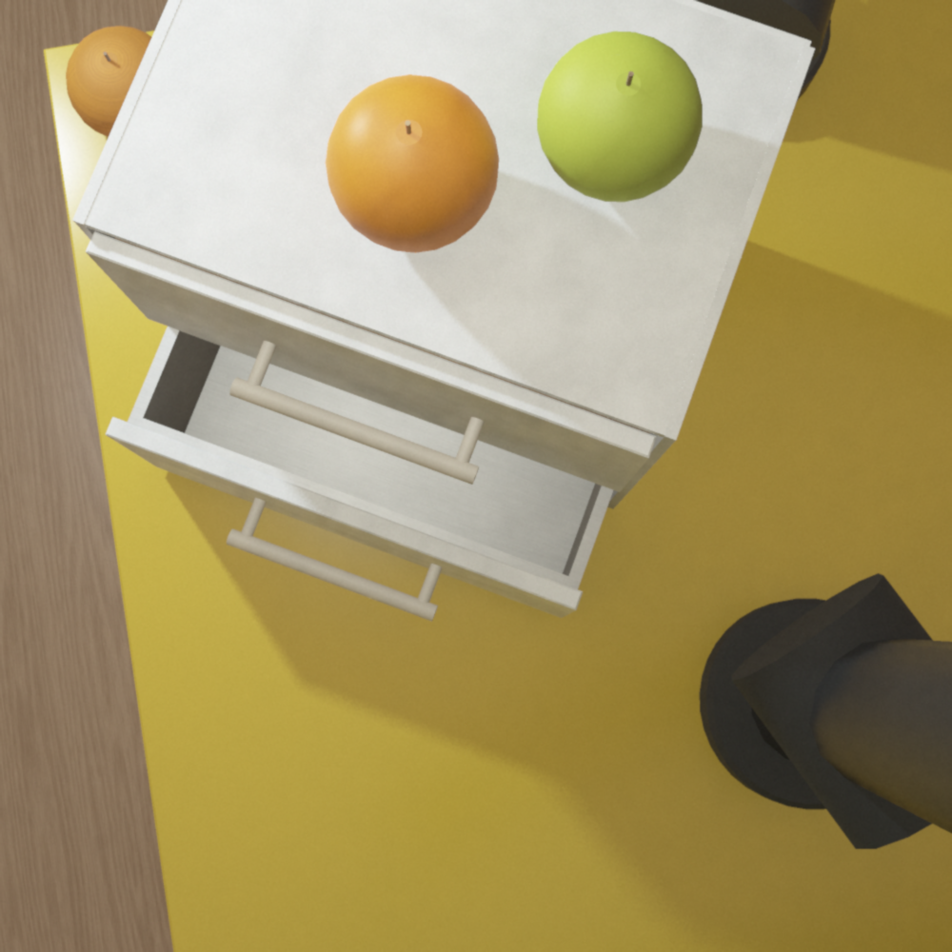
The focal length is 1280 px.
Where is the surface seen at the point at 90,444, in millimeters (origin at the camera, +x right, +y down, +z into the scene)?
(-476, -39, 1587)

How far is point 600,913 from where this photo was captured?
885 millimetres

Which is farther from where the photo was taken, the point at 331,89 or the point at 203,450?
the point at 203,450

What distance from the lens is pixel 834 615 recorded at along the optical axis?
724mm

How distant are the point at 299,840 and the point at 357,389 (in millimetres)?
334

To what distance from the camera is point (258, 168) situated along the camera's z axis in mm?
662

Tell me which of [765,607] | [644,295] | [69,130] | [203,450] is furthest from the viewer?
[69,130]

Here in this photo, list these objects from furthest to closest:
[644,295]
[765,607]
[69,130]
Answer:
[69,130], [765,607], [644,295]

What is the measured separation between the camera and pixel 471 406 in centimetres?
68.6

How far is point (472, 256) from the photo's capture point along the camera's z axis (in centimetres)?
65.6

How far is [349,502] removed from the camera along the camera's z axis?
812mm

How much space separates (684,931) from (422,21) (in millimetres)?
615

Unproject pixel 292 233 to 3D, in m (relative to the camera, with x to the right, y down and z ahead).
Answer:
(-0.094, -0.124, 0.657)

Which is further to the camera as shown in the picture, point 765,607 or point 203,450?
point 765,607

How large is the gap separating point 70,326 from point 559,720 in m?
0.973

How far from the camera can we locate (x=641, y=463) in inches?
26.33

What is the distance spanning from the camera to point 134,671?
90.8 cm

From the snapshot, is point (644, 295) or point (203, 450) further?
point (203, 450)

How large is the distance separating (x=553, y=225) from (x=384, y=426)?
302 millimetres

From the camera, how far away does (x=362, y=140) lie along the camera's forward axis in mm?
588

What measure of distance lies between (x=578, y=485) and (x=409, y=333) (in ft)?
0.987

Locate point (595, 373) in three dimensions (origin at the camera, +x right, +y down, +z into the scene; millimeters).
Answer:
(60, -52, 647)

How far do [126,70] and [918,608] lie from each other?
677mm
